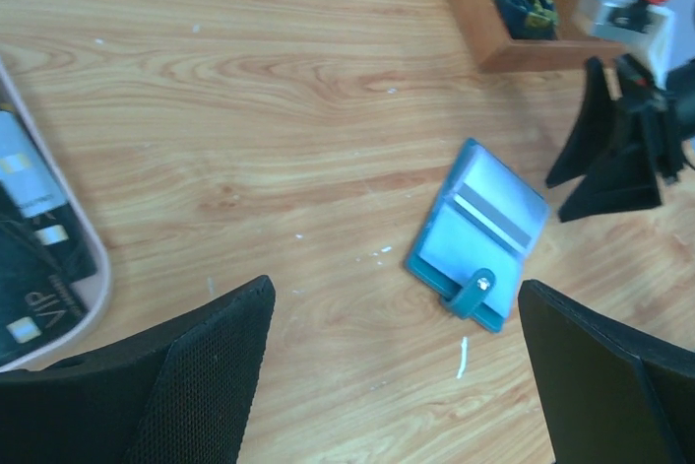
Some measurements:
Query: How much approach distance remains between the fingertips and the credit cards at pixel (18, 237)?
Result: 0.050 metres
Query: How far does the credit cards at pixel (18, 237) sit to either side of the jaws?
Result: left 0.194 metres
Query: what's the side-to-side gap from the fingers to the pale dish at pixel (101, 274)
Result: left 0.166 metres
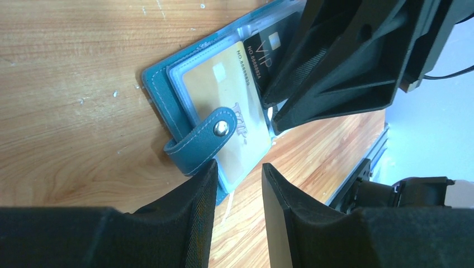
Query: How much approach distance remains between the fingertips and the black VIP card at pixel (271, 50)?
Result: 0.082 metres
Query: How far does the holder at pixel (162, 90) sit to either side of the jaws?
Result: left 0.041 metres
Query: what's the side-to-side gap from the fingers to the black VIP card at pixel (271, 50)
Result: right 0.021 metres
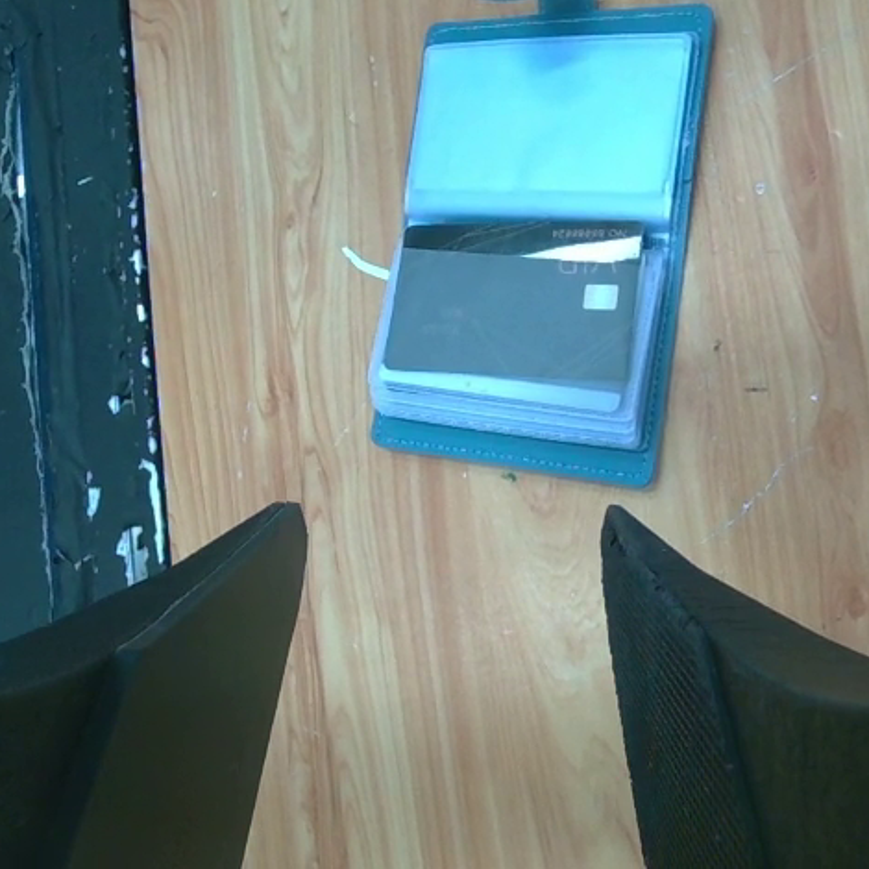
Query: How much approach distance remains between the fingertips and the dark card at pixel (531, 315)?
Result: 0.117 metres
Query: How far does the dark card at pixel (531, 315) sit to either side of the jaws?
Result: right 0.024 metres
